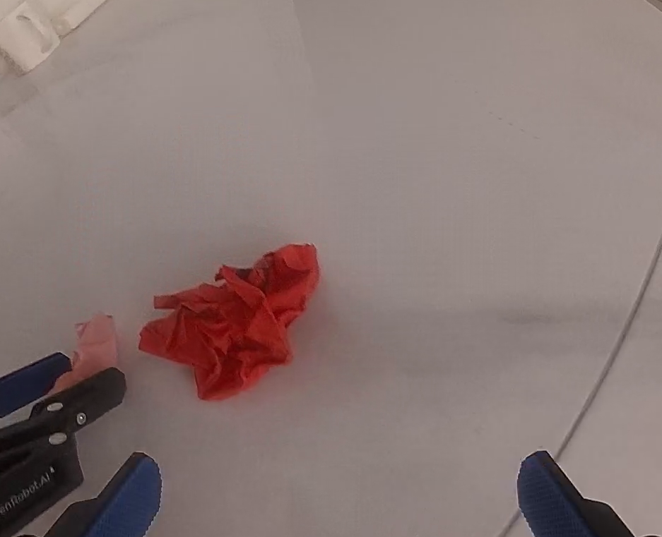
I'm checking: the pink paper at (95, 339) further than 24 centimetres from the camera? Yes or no? No.
I'm checking: the red paper at (234, 321) further than 7 centimetres from the camera? Yes or no? Yes.
I'm checking: the mug at (22, 36) further than 90 centimetres from the camera? Yes or no? No.
I'm checking: the spot at pixel (308, 217) further than 50 centimetres from the camera? Yes or no? No.
I'm checking: the spot at pixel (388, 309) further than 29 centimetres from the camera? Yes or no? No.
